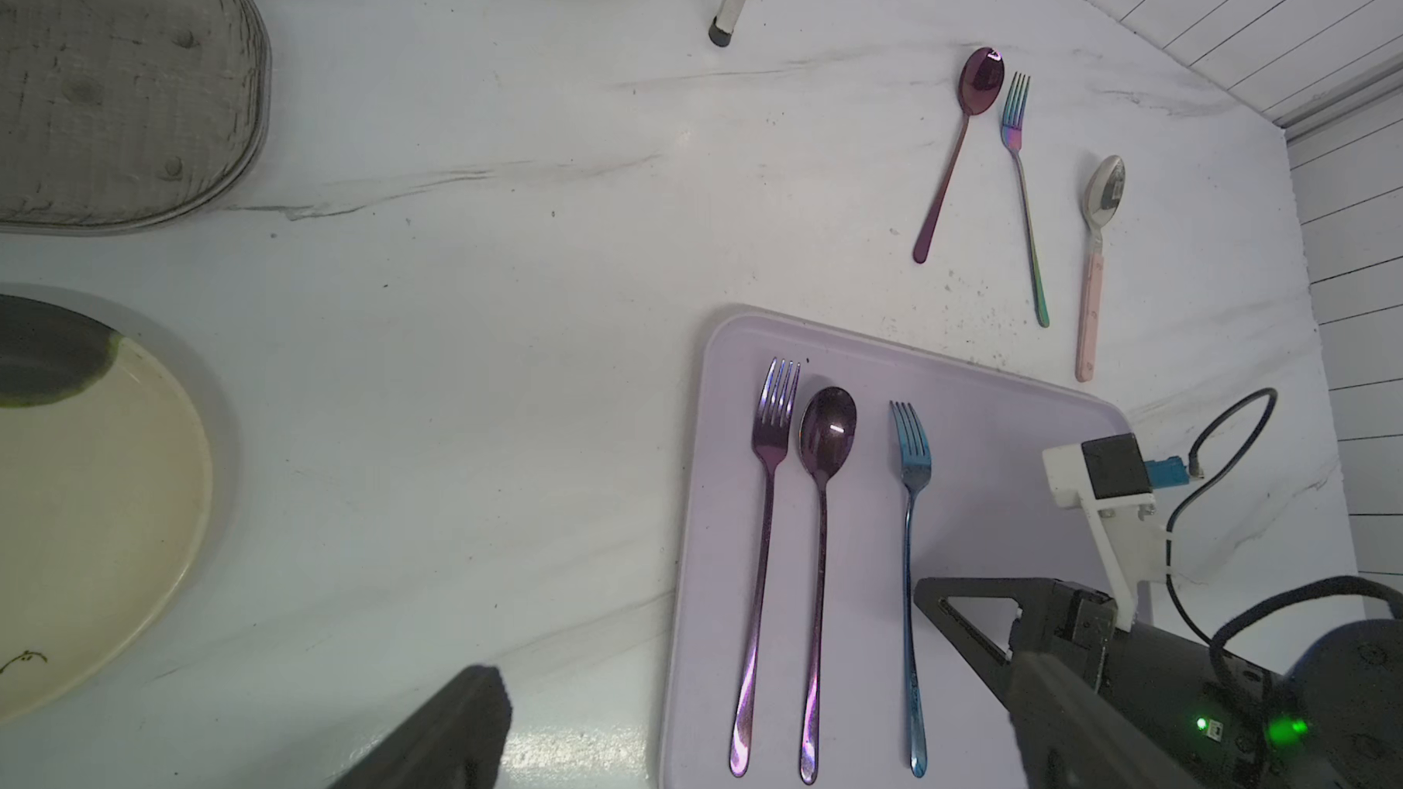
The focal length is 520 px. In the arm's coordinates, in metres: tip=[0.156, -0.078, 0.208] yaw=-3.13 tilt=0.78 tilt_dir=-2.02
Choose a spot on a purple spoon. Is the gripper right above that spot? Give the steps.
Purple spoon: at (826, 427)
Where the gripper would land: (577, 565)
Error right in the image ≈ 0.140 m
Error up in the image ≈ 0.071 m
Image right, in the arm's axes = (cos(yaw), sin(yaw)) = (cos(-3.13), sin(-3.13)) = (-1.000, -0.012)
Image up, in the arm's axes = (-sin(yaw), cos(yaw)) = (0.012, -1.000)
Move = error right × image right + error up × image up = 0.140 × (-1.000, -0.012) + 0.071 × (0.012, -1.000) = (-0.139, -0.073) m
Goal = tip + move = (0.156, -0.078) + (-0.139, -0.073) = (0.017, -0.151) m
Length of the move = √((-0.139)² + (-0.073)²) = 0.157 m
Lined up (within 0.02 m)? 0.157 ≥ 0.02, so no
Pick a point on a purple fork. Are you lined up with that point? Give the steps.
Purple fork: at (773, 411)
Where the gripper would land: (577, 565)
Error right in the image ≈ 0.113 m
Error up in the image ≈ 0.082 m
Image right, in the arm's axes = (cos(yaw), sin(yaw)) = (cos(-3.13), sin(-3.13)) = (-1.000, -0.012)
Image up, in the arm's axes = (-sin(yaw), cos(yaw)) = (0.012, -1.000)
Move = error right × image right + error up × image up = 0.113 × (-1.000, -0.012) + 0.082 × (0.012, -1.000) = (-0.112, -0.083) m
Goal = tip + move = (0.156, -0.078) + (-0.112, -0.083) = (0.044, -0.161) m
Length of the move = √((-0.112)² + (-0.083)²) = 0.139 m
Lined up (within 0.02 m)? 0.139 ≥ 0.02, so no
